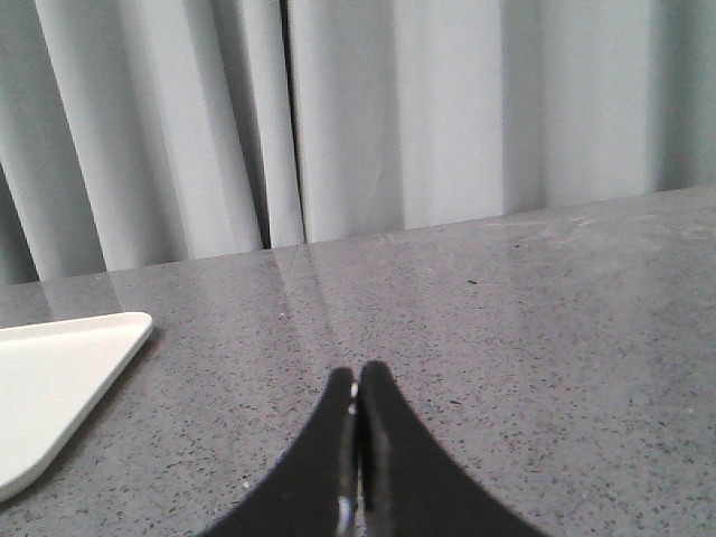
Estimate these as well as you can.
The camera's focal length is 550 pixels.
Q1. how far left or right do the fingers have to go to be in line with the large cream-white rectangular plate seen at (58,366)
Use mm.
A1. Left: 230 mm

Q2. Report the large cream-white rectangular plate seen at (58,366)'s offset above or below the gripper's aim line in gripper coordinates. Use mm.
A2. Down: 156 mm

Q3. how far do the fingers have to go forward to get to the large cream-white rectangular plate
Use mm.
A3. 267 mm

